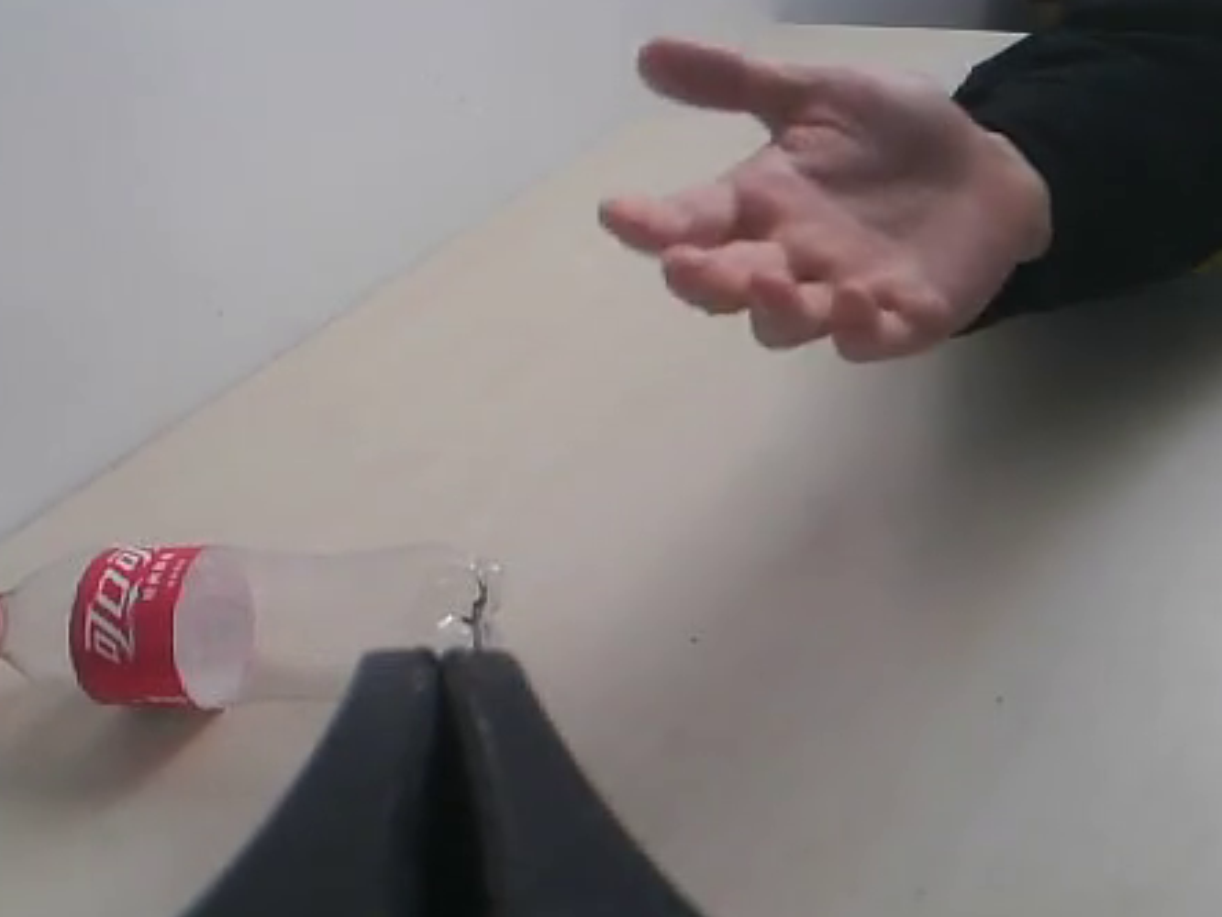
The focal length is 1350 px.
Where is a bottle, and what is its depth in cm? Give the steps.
Location: (147, 626)
Edge pixels: (210, 546), (210, 709)
Size in the image = 709 − 546 = 163 px
Physical size ≈ 6.2 cm
Depth = focal length × physical size ÷ size in the image = 1350 × 6.2 ÷ 163 = 51.3 cm
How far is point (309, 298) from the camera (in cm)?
79.2
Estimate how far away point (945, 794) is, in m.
0.422
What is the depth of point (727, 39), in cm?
102.6
